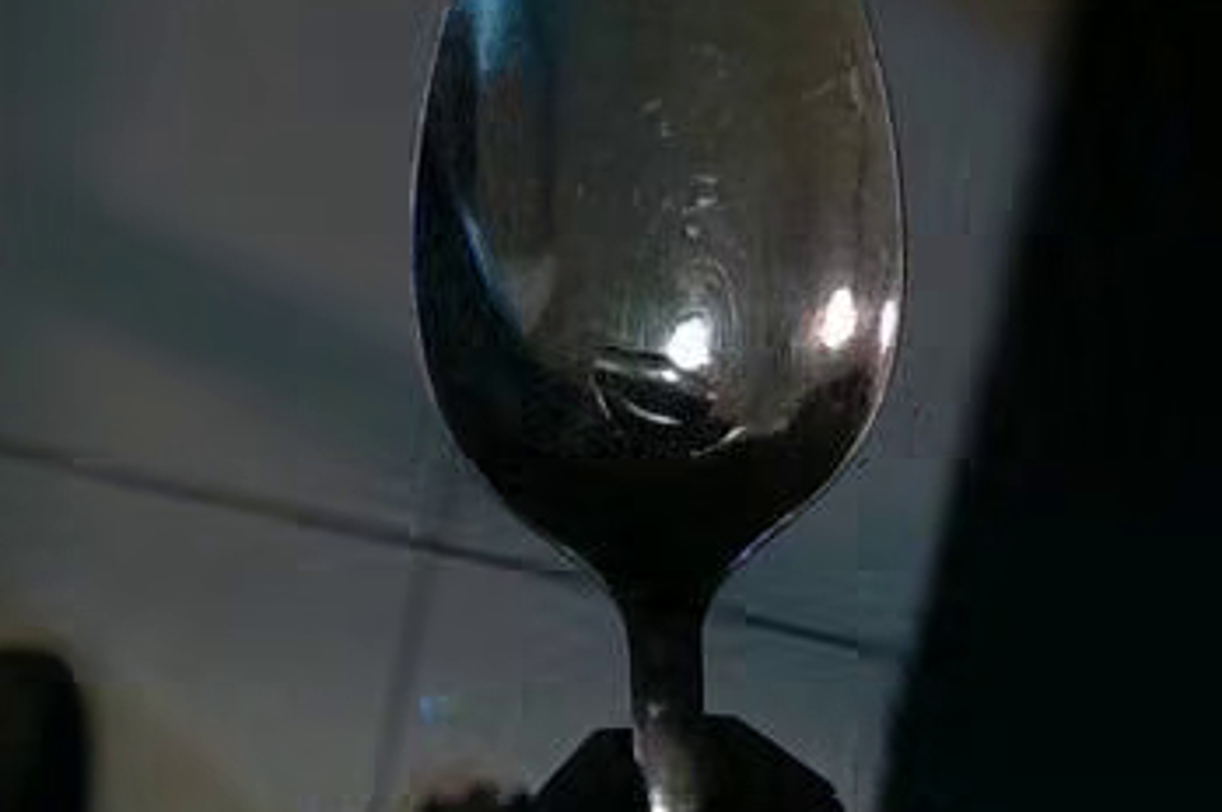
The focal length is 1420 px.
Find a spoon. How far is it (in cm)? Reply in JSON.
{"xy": [663, 208], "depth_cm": 10.9}
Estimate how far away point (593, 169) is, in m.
0.110
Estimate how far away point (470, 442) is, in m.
0.118
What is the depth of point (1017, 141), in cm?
61.7
